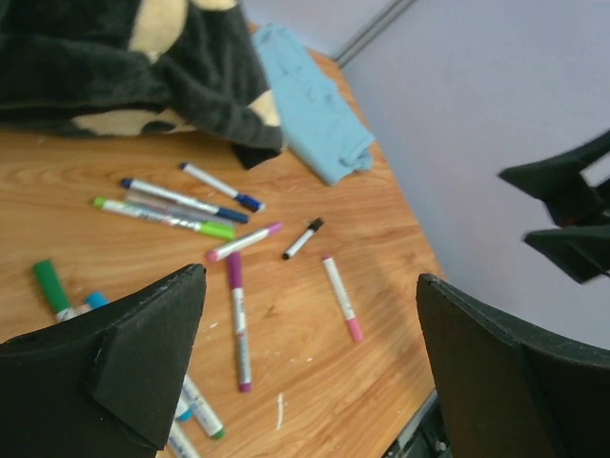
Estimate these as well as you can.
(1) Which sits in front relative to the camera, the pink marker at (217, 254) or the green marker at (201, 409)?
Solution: The green marker.
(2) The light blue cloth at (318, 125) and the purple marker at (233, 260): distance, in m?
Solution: 0.327 meters.
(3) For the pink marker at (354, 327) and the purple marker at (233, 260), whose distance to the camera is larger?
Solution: The pink marker.
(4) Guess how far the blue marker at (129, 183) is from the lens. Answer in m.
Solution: 0.347 meters.
